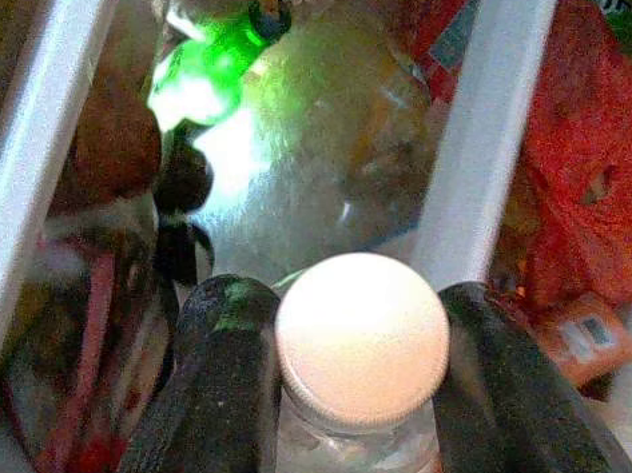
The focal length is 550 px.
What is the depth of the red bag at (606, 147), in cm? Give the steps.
Actual size ≈ 16.5 cm
Opposite edges: (606, 27), (606, 301)
Apparent size = 301 - 27 = 274 px
Distance from the camera = focal length · actual size / apparent size = 550 · 16.5 / 274 = 33.1 cm
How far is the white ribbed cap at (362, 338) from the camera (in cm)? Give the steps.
Actual size ≈ 2.8 cm
Opposite edges: (362, 254), (362, 432)
Apparent size = 432 - 254 = 178 px
Distance from the camera = focal length · actual size / apparent size = 550 · 2.8 / 178 = 8.7 cm
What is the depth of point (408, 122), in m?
0.370
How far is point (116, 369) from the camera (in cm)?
43.6
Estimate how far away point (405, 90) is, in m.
0.376
